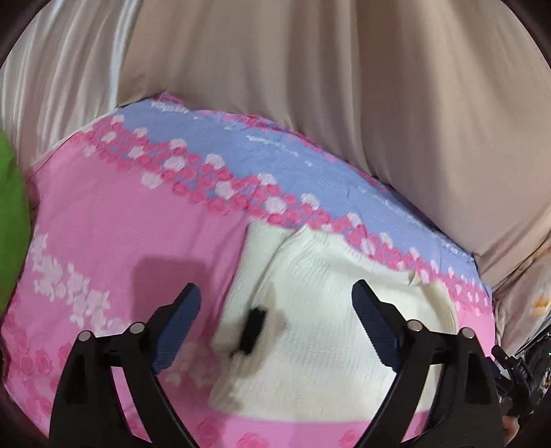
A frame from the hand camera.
- The spot at pixel (350, 177) or the spot at pixel (166, 217), which one's closer?
- the spot at pixel (166, 217)
- Let me know the depth of the pink rose-printed bedspread at (114, 227).
- 23 cm
- the depth at the beige curtain at (310, 86)?
- 46 cm
- Going by depth from the camera, is the sweater at (320, 321) the nearer one relative to the spot at pixel (106, 275)?
- nope
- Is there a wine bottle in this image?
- nope
